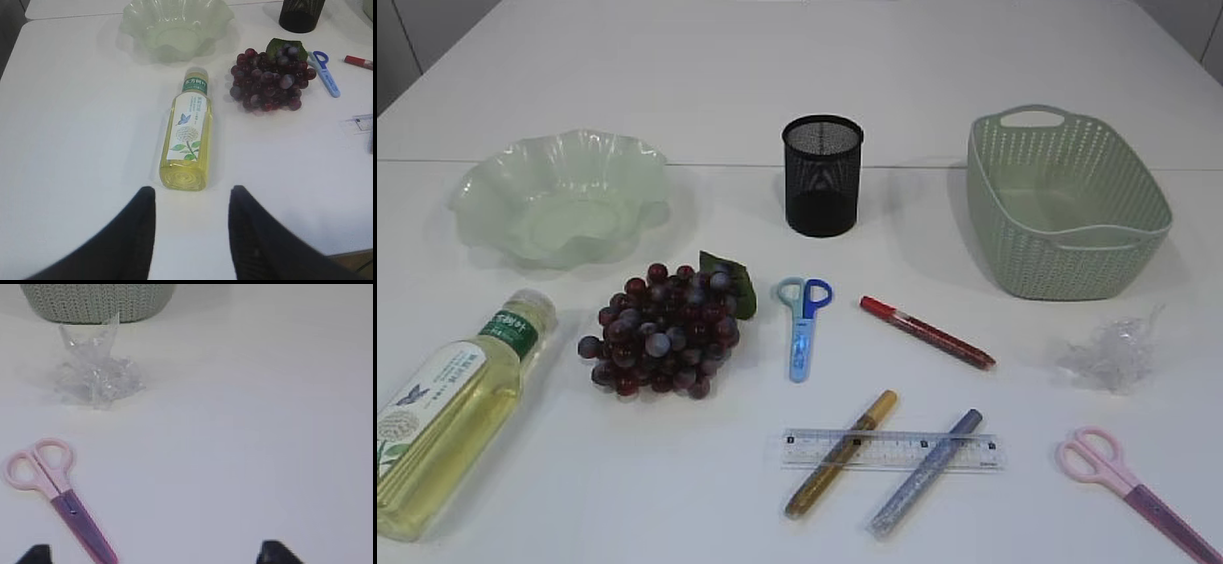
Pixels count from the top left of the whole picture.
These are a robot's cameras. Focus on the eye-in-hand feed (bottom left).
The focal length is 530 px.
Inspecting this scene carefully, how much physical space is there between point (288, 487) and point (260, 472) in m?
0.024

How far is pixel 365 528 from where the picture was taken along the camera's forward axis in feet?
1.248

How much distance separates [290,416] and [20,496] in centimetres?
22.5

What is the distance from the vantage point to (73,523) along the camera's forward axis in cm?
36.6

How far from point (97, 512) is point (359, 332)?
0.303 meters

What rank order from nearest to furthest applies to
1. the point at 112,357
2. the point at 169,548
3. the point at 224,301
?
the point at 169,548 → the point at 112,357 → the point at 224,301

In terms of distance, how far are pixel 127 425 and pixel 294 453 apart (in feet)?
0.446

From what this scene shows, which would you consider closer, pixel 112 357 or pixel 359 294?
pixel 112 357

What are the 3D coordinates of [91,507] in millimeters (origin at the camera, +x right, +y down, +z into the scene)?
(-69, 61, 381)

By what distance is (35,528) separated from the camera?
368mm

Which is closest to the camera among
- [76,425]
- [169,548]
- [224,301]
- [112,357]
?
[169,548]

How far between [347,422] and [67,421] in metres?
0.230

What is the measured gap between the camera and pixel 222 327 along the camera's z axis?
0.512 m

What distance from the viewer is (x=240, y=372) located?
47.4 cm

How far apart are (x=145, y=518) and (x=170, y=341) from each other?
0.188 metres

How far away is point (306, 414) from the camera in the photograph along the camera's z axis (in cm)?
44.6

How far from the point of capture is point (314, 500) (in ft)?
1.291

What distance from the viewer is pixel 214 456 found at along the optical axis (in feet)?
1.359

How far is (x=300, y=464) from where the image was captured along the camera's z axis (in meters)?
0.413

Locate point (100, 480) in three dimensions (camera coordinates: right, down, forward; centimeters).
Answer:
(-6.5, 4.3, 39.6)

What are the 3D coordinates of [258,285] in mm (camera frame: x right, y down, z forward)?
(73, -141, 555)

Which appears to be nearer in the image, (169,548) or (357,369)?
(169,548)

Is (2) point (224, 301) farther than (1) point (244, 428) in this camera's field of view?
Yes
